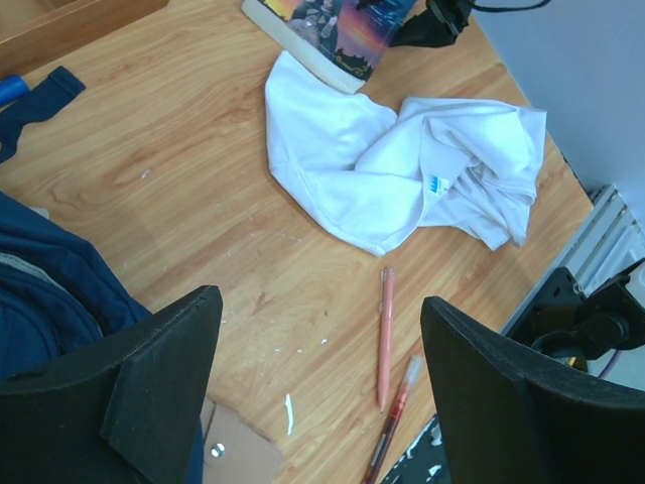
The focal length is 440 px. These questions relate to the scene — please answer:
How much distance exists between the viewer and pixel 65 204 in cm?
33.7

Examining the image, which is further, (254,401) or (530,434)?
(254,401)

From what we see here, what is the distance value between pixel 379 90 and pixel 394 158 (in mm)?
107

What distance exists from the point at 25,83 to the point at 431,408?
18.44 inches

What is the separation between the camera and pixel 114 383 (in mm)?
75

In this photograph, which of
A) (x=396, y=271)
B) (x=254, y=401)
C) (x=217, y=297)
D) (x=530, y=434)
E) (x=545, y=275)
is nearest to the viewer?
(x=530, y=434)

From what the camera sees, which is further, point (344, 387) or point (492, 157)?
point (492, 157)

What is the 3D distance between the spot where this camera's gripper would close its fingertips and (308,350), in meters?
0.264

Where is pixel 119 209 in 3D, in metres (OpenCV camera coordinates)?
(-0.167, -0.027, 0.355)

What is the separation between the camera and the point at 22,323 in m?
0.241

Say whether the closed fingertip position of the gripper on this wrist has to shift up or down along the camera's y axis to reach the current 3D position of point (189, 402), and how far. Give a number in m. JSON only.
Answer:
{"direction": "down", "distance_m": 0.024}

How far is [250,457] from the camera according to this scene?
1.108ft

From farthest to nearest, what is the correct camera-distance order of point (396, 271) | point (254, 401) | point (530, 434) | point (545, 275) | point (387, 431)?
point (545, 275) > point (396, 271) > point (387, 431) > point (254, 401) > point (530, 434)

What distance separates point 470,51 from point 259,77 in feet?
1.079

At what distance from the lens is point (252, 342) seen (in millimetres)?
379

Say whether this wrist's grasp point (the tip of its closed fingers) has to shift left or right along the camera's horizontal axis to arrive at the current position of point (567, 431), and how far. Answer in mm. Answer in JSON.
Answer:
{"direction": "right", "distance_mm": 36}

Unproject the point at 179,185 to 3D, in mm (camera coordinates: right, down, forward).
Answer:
(-125, -50, 381)

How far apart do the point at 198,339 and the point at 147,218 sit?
0.268 meters

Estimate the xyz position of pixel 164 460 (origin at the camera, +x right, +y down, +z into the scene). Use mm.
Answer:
(-37, 51, 100)

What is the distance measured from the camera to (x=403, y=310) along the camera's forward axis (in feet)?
1.500

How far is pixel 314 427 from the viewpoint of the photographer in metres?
0.387

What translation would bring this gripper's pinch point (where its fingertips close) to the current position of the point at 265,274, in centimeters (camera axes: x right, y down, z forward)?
(-5.1, 1.0, 24.9)

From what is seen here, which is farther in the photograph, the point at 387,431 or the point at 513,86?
the point at 513,86

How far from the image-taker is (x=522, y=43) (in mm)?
670

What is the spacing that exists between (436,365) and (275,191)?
12.51 inches

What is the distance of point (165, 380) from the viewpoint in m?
0.099

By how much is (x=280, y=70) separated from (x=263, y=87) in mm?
25
